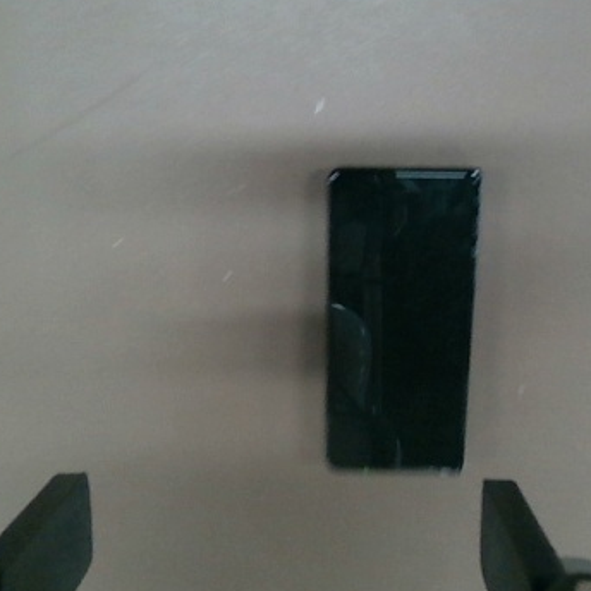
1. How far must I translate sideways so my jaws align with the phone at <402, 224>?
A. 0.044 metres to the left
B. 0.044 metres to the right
B
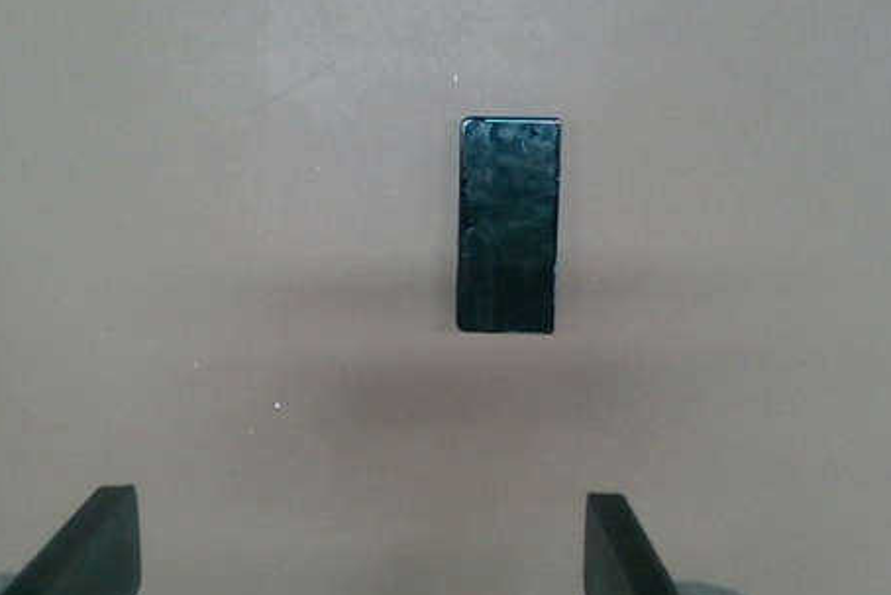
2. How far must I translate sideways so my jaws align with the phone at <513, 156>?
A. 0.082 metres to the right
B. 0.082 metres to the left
A
